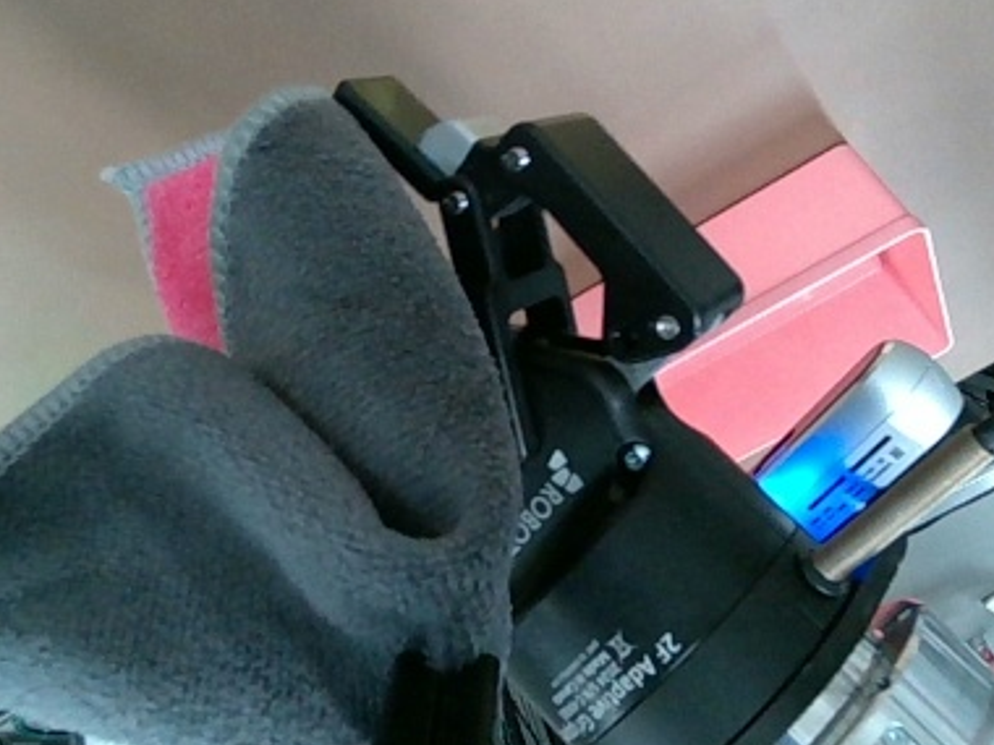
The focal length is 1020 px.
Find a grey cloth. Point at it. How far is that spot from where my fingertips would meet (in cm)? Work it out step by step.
Where the fingertips would meet: at (444, 713), depth ~ 16.4 cm
Grey cloth: at (189, 565), depth ~ 16.8 cm
Ahead = object depth - fingertip depth = 16.8 - 16.4 = 0.4 cm
Right of the fingertips ~ -4.2 cm
Down from the fingertips ~ -2.3 cm
Total distance = sqrt(ahead**2 + right**2 + down**2) = sqrt(0.4**2 + (-4.2)**2 + (-2.3)**2) = 4.8 cm
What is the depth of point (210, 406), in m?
0.170
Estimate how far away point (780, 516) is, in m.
0.239
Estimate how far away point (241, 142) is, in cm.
19.5
